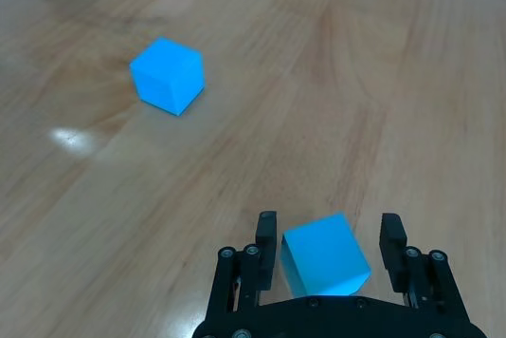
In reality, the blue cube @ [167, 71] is 44 mm wide.
